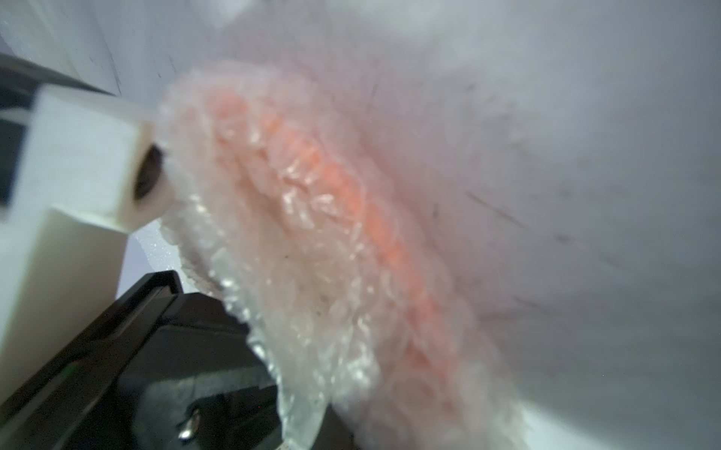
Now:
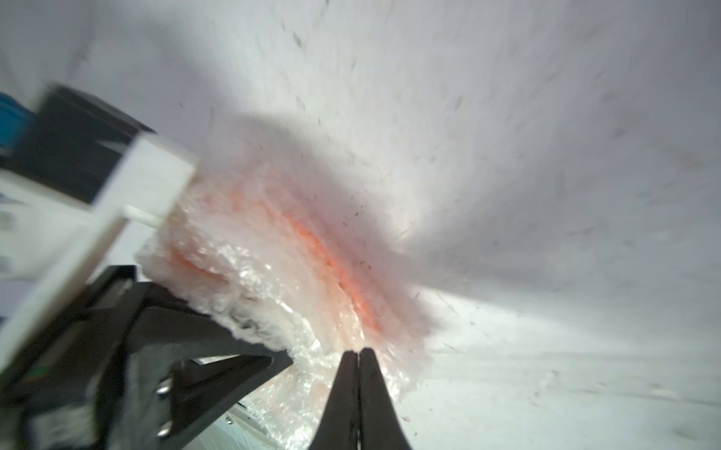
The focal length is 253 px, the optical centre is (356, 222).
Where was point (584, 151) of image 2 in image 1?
out of view
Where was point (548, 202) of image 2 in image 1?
out of view
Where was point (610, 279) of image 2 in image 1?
out of view
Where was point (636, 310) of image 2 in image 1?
out of view
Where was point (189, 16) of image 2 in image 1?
out of view
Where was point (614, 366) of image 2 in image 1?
out of view
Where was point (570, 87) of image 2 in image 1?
out of view
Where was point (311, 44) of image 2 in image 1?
out of view
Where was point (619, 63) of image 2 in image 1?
out of view
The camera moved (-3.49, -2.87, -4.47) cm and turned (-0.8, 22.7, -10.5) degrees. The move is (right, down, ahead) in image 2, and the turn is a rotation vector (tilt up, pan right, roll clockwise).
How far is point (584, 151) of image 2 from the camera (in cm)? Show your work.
In image 1: out of view, so can't triangulate
Depth by eye ≈ 6.8 cm
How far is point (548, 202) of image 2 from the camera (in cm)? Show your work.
In image 1: out of view, so can't triangulate
Depth by eye ≈ 7.6 cm
